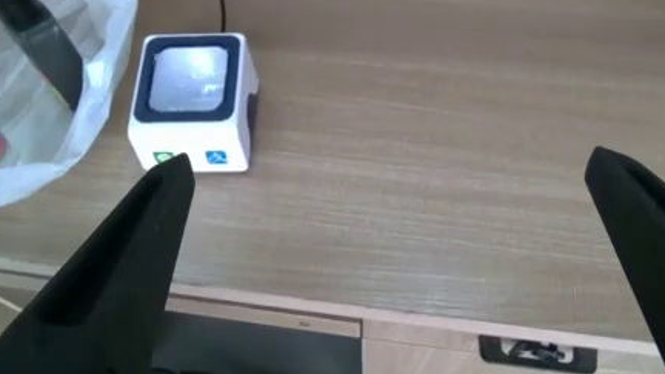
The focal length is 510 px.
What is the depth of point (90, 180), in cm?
45.9
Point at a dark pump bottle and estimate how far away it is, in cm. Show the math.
Pixel: (26, 33)
Opposite edges: (16, 43), (52, 16)
Span in pixels = sqrt((52 - 16)**2 + (43 - 16)**2) = 45 px
True span ~ 3.8 cm
Distance from the camera = focal length * true span / span in pixels = 510 * 3.8 / 45 = 43.1 cm
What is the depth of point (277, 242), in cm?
42.9
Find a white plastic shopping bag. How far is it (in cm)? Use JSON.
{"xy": [11, 183], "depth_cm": 41.0}
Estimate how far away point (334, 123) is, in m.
0.492
